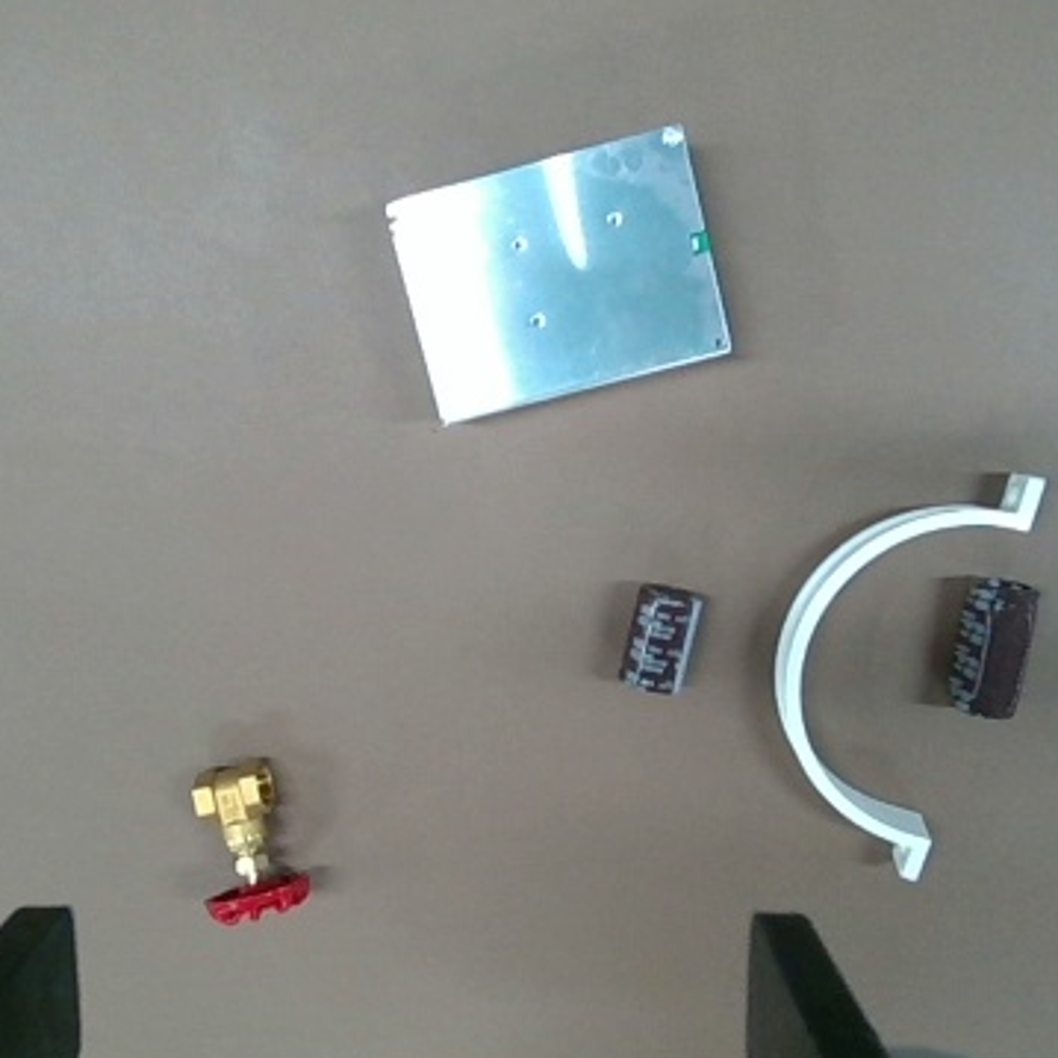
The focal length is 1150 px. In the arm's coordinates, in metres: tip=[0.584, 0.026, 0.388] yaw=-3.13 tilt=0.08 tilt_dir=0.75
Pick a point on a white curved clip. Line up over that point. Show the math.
White curved clip: at (903, 826)
Where the gripper would land: (512, 554)
Gap right in the image ≈ 0.185 m
Gap up in the image ≈ -0.130 m
Image right, in the arm's axes = (cos(yaw), sin(yaw)) = (cos(-3.13), sin(-3.13)) = (-1.000, -0.012)
Image up, in the arm's axes = (-sin(yaw), cos(yaw)) = (0.012, -1.000)
Move = gap right * image right + gap up * image up = 0.185 * (-1.000, -0.012) + (-0.130) * (0.012, -1.000) = (-0.187, 0.128) m
New position = tip + move = (0.584, 0.026) + (-0.187, 0.128) = (0.397, 0.154) m
Length of the move = sqrt((-0.187)^2 + 0.128^2) = 0.227 m
Lined up before the move (within 0.02 m)? 0.227 >= 0.02, so no
